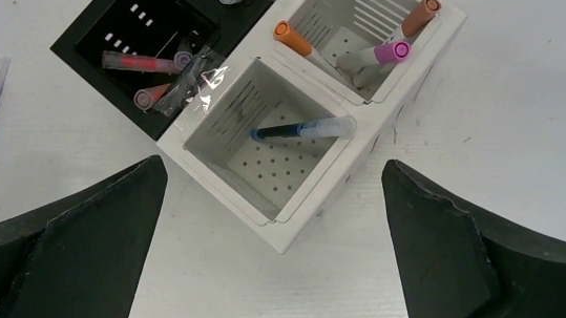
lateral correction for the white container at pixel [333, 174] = Right 3 cm
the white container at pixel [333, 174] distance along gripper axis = 5 cm
